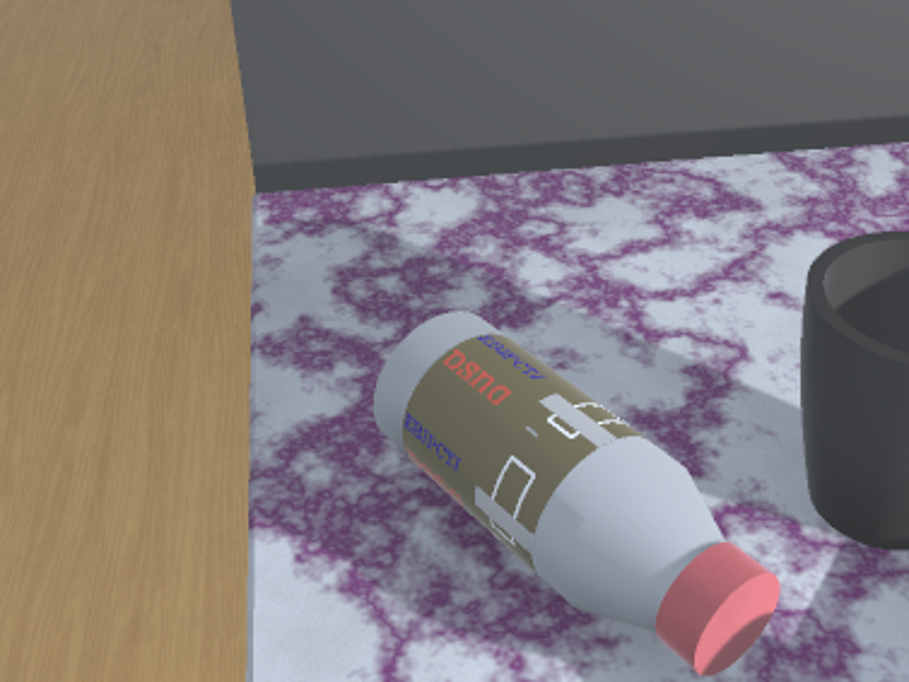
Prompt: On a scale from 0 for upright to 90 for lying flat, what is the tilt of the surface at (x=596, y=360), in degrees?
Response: 90 deg

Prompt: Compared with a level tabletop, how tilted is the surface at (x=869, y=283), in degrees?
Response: 85 deg

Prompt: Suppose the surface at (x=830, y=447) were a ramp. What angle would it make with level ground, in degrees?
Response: 80 deg

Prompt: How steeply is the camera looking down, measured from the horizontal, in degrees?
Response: 36 deg

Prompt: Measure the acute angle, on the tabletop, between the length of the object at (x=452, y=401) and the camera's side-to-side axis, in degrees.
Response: 53 deg

